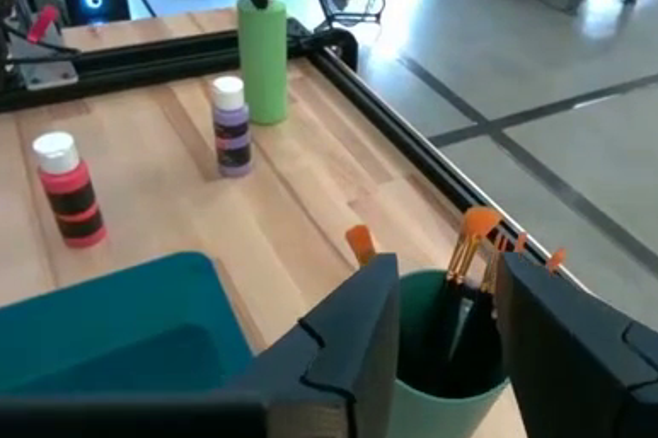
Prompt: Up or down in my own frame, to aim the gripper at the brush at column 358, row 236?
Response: down

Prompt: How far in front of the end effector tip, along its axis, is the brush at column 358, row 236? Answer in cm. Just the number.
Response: 16

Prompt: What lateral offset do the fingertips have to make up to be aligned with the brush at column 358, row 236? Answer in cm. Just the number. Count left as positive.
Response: 3

